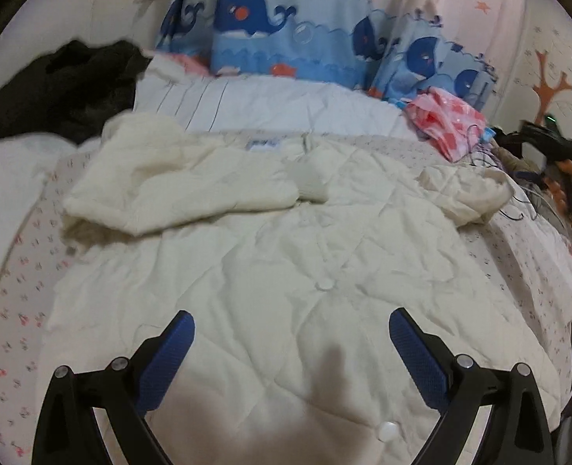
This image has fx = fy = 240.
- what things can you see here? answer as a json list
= ["cream garment", "floral bedspread", "black fabric", "pink cloth", "blue patterned fabric", "white bedding", "cable", "gripper fingers"]
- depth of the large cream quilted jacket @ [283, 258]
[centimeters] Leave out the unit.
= 23.8
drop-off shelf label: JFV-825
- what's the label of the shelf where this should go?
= it should go to the shelf labelled JFV-825.
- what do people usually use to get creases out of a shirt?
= an iron or a steamer
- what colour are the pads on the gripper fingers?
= dark navy blue
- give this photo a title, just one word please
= laundry
